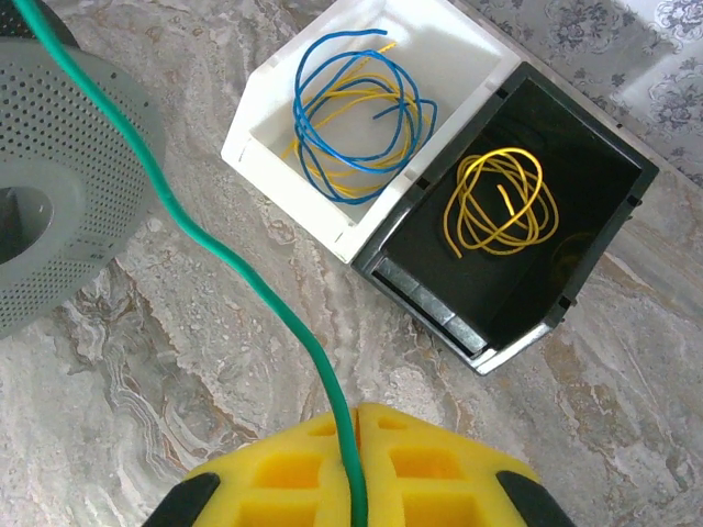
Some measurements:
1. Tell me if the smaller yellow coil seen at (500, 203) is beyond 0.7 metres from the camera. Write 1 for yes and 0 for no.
0
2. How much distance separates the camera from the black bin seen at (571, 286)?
0.262 metres
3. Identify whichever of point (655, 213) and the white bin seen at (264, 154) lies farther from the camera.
point (655, 213)
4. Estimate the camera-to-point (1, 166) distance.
0.183 metres
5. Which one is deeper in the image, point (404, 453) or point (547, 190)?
point (547, 190)
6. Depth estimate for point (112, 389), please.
0.290 metres
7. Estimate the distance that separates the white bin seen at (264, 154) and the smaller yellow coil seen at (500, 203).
0.192 metres
